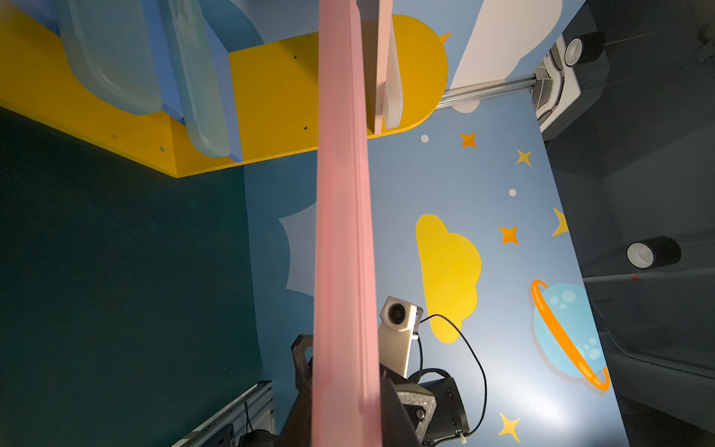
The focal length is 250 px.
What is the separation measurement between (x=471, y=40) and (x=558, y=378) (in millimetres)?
861

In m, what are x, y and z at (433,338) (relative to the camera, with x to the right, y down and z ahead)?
(0.234, 0.257, 0.727)

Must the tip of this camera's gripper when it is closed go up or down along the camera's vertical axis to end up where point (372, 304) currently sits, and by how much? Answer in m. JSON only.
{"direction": "up", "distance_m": 0.033}

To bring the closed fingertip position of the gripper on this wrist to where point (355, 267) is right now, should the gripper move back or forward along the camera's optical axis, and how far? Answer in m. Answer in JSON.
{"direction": "back", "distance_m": 0.019}

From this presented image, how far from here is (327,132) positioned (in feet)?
0.29

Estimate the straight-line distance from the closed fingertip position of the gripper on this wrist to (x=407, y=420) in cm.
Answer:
2.9

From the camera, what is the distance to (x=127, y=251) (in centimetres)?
37.0

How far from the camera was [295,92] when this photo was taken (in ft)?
1.52

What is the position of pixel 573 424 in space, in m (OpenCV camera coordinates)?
(0.591, 0.451, 0.664)

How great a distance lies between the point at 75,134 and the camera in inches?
12.52

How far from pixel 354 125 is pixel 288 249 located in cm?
72.2

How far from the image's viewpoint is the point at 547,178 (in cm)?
75.7

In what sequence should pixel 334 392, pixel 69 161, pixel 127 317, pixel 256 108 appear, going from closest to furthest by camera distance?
pixel 334 392
pixel 69 161
pixel 127 317
pixel 256 108

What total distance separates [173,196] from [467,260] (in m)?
0.75

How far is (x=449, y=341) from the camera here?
72.2cm

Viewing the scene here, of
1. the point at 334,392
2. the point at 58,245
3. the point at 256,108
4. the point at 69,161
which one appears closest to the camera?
the point at 334,392

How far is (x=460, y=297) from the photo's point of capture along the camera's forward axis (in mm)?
736

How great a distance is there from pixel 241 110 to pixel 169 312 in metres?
0.36

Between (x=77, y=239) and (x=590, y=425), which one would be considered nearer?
(x=77, y=239)

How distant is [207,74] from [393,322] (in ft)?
1.33

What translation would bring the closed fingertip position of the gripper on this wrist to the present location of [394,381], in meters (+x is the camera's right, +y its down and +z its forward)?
(0.047, 0.096, 0.188)

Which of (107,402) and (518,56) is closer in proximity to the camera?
(107,402)

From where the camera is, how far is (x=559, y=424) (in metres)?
0.67

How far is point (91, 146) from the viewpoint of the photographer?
1.116 feet

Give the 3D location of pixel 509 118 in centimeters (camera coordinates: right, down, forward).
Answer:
(49.7, -37.1, 79.2)

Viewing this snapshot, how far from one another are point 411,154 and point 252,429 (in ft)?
2.72
